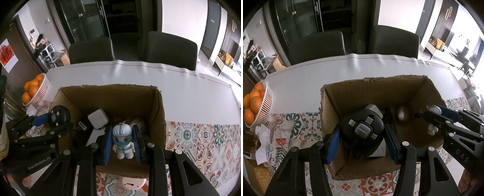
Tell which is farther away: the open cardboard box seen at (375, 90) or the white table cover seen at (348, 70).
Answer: the white table cover
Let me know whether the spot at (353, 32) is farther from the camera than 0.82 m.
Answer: yes
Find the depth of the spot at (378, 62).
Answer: ~0.407 m
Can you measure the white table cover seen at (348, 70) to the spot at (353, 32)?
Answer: ~1.242 m
